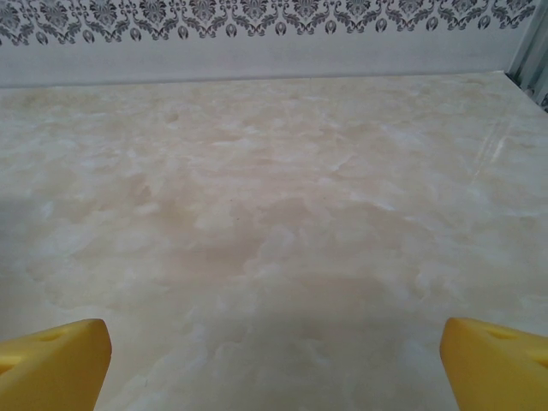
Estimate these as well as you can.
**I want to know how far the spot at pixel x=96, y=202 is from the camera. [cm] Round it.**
roughly 26cm

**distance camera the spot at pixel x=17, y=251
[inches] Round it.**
roughly 9in

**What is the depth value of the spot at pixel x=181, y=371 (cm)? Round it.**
roughly 17cm

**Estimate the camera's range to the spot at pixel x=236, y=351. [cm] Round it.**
roughly 18cm

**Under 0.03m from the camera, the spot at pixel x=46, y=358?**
no

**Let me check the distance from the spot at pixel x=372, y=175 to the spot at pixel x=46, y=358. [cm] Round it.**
roughly 24cm

